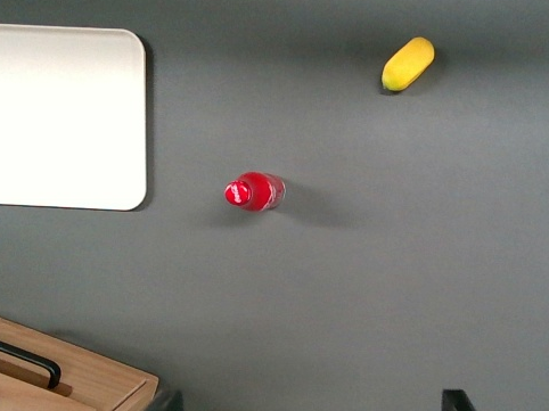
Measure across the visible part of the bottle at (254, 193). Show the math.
Physical span: about 4.8 cm
Endpoints: (254, 172), (254, 211)
Span in pixels = 211 - 172 = 39 px
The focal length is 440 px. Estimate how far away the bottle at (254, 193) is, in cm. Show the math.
Distance from the camera = focal length * physical span / span in pixels = 440 * 4.8 / 39 = 54.2 cm
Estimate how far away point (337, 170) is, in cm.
67.0
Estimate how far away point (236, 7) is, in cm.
64.2
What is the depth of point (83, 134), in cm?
67.2
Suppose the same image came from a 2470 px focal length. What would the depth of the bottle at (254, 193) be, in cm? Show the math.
Distance from the camera = focal length * physical span / span in pixels = 2470 * 4.8 / 39 = 304.0 cm
